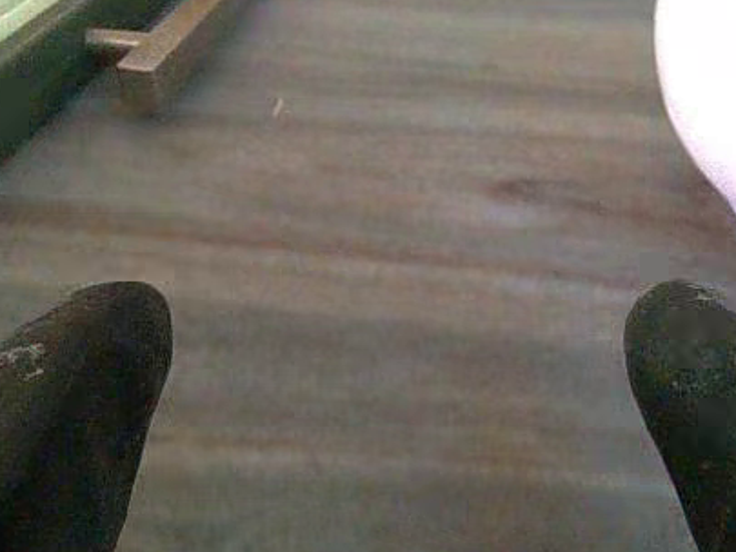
Compute the depth of point <482, 197> in camera coordinates. No need to be exact. Don't use digits. one hundred eighty-six millimetres
Compute the depth of point <289, 137> in camera coordinates. No need to be exact. Don't use digits. two hundred millimetres
Compute the depth of point <695, 209> in camera coordinates. No need to be exact. Don't use digits. one hundred ninety millimetres
Compute the depth of point <291, 68> in camera coordinates. No need to be exact. Don't use digits. two hundred thirty-three millimetres
Compute the depth of point <251, 300> in camera coordinates. No need to be exact. Don't use digits. one hundred fifty millimetres
